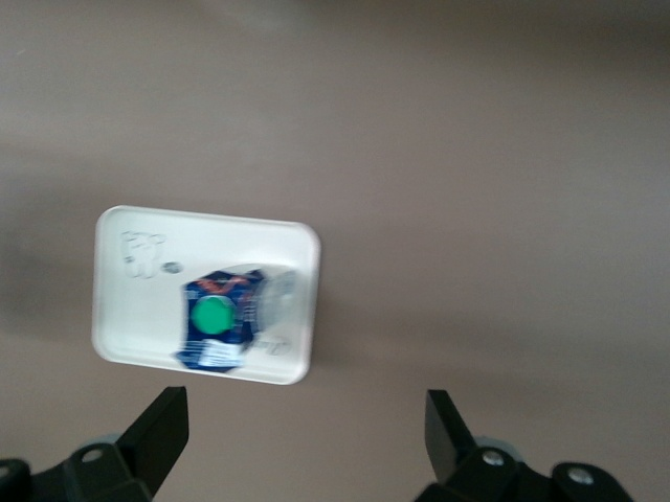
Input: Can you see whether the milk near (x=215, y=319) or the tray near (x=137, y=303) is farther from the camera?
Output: The tray
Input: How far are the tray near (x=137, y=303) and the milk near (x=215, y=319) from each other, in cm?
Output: 27.8 cm
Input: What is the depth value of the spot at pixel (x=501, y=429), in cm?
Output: 52.4 cm
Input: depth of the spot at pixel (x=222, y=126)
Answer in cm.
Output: 53.7 cm
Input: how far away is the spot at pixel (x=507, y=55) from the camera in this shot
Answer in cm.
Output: 49.2 cm
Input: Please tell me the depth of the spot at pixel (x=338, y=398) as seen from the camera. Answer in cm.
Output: 54.6 cm
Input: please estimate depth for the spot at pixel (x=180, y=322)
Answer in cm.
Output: 56.1 cm
